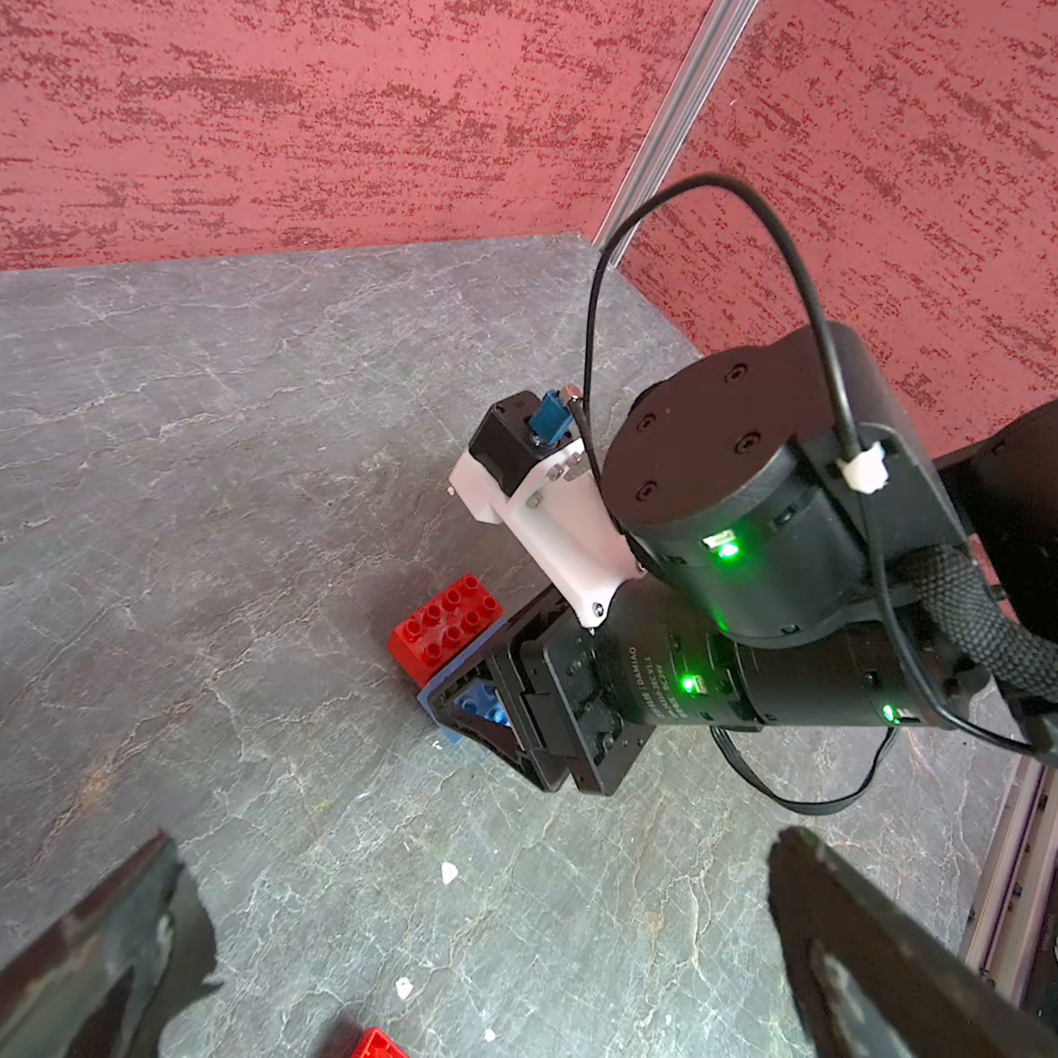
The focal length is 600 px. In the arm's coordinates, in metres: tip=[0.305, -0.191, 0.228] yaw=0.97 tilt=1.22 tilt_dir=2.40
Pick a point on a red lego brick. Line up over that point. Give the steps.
Red lego brick: at (429, 637)
Going straight down, the gripper lands at: (300, 998)
Gap right in the picture ≈ 0.037 m
Gap up in the picture ≈ 0.151 m
Picture right, in the arm's axes = (cos(yaw), sin(yaw)) = (cos(0.97), sin(0.97)) = (0.565, 0.825)
Picture up, in the arm's axes = (-sin(yaw), cos(yaw)) = (-0.825, 0.565)
Move = gap right × picture right + gap up × picture up = 0.037 × (0.565, 0.825) + 0.151 × (-0.825, 0.565) = (-0.104, 0.116) m
Target = tip + move = (0.305, -0.191) + (-0.104, 0.116) = (0.201, -0.075) m
Distance to move = √((-0.104)² + 0.116²) = 0.156 m
Lined up to begin with (within 0.02 m)? 0.156 ≥ 0.02, so no
